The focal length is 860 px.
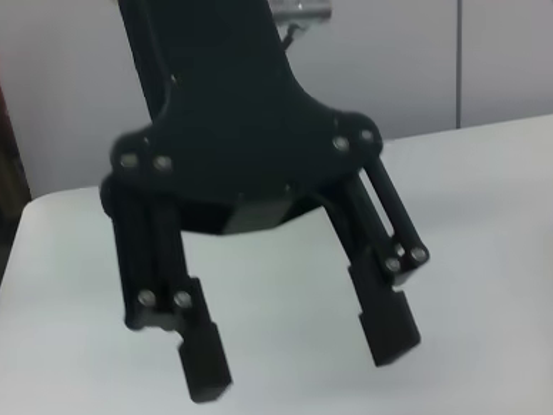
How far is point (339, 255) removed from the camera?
56.7cm

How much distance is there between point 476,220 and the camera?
1.935 feet

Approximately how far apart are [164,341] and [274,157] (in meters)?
0.259

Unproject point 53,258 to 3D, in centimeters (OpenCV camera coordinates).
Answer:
(-15.9, 3.6, 60.7)

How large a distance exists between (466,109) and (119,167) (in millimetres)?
569

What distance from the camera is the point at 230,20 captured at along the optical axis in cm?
28.1

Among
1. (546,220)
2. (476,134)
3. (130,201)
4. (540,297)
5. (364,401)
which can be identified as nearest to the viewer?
(130,201)

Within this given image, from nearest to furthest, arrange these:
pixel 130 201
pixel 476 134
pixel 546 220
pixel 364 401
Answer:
pixel 130 201 → pixel 364 401 → pixel 546 220 → pixel 476 134

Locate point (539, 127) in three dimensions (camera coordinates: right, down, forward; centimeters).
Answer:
(21.0, -6.3, 71.9)

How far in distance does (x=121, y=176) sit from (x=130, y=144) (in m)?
0.011

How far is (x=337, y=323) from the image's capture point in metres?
0.498

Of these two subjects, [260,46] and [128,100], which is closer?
[260,46]

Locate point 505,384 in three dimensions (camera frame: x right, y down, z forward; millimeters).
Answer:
(113, 88, 435)

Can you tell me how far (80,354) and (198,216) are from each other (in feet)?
0.865

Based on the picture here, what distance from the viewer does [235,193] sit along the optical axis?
0.260 metres

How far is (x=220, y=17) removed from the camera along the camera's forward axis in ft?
0.919

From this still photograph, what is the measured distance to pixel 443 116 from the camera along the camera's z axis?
0.777 m

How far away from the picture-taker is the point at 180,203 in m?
0.257

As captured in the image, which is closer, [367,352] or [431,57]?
[367,352]

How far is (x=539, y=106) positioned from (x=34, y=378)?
1.668 ft

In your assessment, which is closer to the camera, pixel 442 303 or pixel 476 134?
pixel 442 303

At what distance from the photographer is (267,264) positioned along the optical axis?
56.8 cm

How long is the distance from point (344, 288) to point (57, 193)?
0.292 metres
